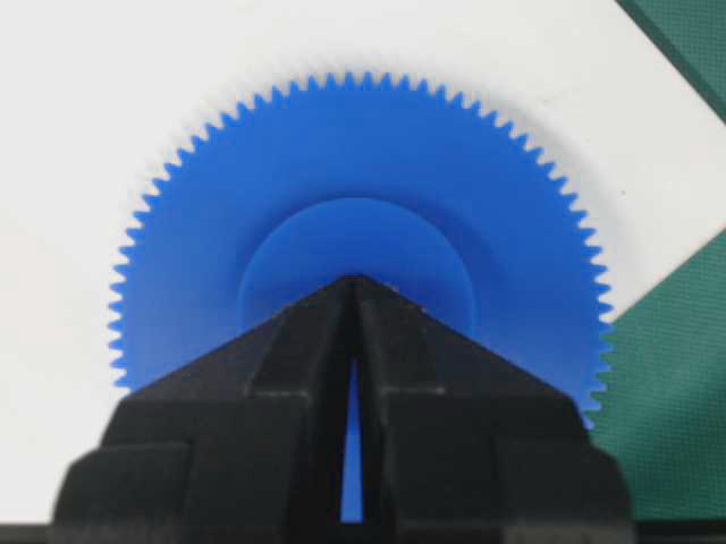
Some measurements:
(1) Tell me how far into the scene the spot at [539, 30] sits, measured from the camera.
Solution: approximately 191 millimeters
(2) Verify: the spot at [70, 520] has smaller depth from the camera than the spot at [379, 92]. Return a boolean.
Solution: true
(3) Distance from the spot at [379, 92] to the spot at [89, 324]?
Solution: approximately 98 millimeters
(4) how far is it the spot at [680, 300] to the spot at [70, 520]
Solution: approximately 165 millimeters
